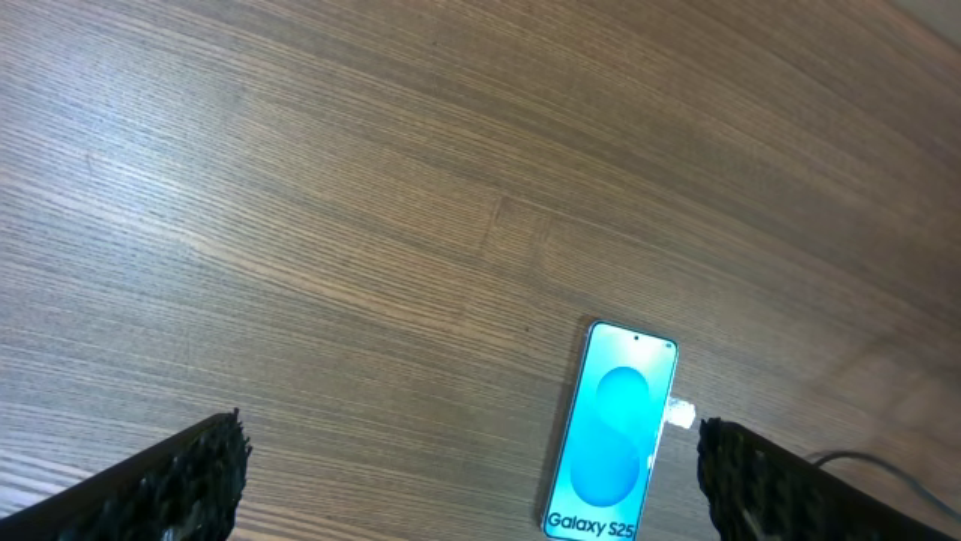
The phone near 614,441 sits 328 millimetres from the camera.
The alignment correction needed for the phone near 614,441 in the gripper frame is 91 millimetres to the right and 175 millimetres down.
